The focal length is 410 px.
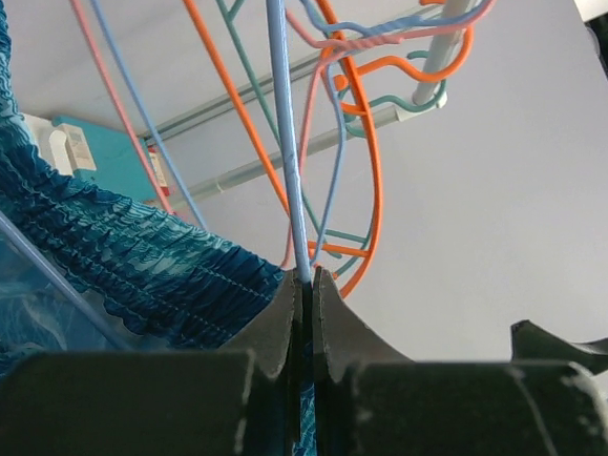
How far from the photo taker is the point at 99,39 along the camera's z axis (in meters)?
0.556

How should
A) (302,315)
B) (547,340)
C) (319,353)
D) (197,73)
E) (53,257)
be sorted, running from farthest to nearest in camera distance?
(197,73) > (547,340) > (53,257) > (302,315) > (319,353)

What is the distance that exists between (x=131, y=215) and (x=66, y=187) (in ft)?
0.098

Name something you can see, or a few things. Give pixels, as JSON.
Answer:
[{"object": "hanger", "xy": [290, 131]}]

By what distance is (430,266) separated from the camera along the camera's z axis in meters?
0.816

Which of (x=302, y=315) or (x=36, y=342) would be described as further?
(x=36, y=342)

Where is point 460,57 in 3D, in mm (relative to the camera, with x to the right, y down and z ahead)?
(116, -126, 299)

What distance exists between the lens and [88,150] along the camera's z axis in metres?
0.716

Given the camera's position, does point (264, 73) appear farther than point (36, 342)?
Yes

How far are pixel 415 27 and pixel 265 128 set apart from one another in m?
0.688

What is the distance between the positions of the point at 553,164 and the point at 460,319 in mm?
347

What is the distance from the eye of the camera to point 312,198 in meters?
0.875

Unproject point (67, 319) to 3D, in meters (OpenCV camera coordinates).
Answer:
(-0.094, 0.037, 0.165)

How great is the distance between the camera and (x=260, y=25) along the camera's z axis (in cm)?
67.0

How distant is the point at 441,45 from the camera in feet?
0.982

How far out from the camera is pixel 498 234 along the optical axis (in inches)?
30.98

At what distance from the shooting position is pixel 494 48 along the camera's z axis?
2.541 feet

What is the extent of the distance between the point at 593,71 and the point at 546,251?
13.59 inches
